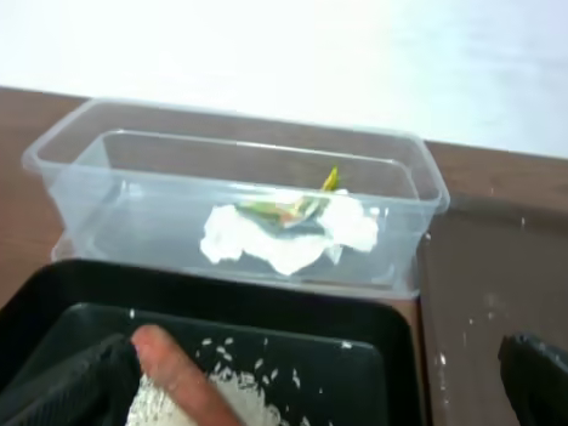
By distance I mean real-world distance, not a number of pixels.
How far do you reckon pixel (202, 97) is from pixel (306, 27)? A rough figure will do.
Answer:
approx. 20 cm
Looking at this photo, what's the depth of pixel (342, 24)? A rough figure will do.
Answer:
approx. 55 cm
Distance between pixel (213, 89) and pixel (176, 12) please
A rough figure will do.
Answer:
approx. 11 cm
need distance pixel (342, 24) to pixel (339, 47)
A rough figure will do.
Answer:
approx. 3 cm
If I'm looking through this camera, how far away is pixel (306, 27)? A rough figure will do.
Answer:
approx. 56 cm
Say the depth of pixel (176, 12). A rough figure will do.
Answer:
approx. 57 cm
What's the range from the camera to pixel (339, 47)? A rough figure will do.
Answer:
approx. 57 cm
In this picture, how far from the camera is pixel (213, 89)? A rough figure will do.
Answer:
approx. 63 cm
